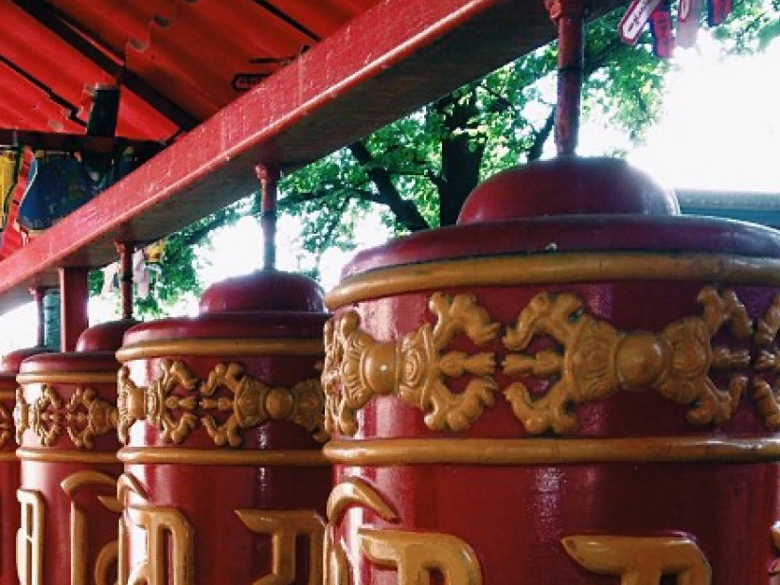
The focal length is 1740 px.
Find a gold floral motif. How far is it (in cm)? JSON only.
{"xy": [624, 359], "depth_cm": 125.2}
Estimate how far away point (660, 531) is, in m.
1.267
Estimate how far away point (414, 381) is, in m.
1.320
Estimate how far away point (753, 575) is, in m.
1.301
